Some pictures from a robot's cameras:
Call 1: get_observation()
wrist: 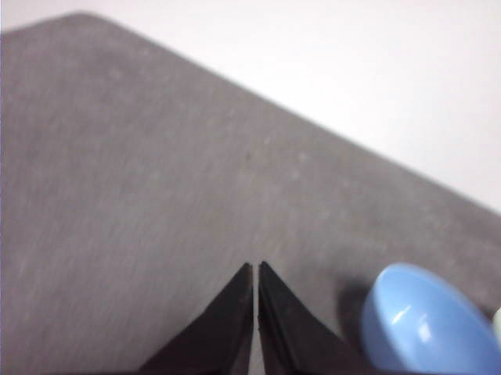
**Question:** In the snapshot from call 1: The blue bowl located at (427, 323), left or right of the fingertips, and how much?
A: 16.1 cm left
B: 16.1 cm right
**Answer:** B

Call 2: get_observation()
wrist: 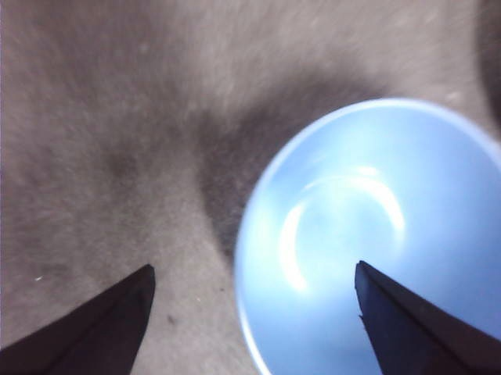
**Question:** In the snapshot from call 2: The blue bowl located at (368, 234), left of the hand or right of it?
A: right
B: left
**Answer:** A

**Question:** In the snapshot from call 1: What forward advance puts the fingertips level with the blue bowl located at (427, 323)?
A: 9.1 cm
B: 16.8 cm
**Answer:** B

